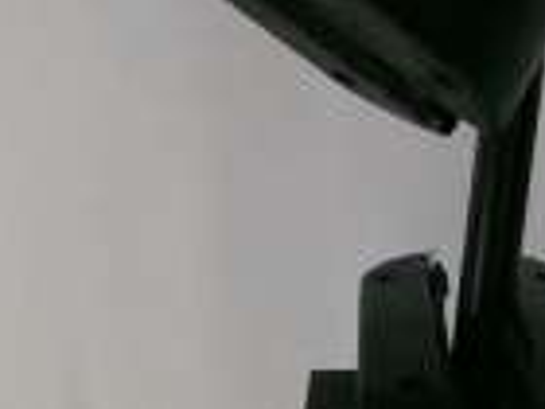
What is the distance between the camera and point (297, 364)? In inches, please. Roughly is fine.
9 in
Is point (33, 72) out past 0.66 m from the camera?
No
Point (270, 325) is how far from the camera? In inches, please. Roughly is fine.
10 in
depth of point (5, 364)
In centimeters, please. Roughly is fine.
40 cm
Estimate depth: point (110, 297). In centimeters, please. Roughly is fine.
32 cm
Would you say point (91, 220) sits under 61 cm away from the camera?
Yes
